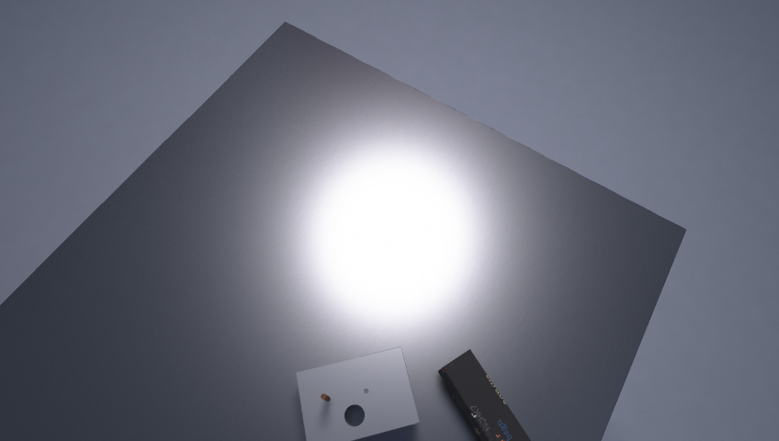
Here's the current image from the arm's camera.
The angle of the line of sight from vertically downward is 24°.
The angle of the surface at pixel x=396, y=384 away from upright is 90°.
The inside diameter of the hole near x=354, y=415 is 2.1 cm.
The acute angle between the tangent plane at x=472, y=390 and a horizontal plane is 0°.
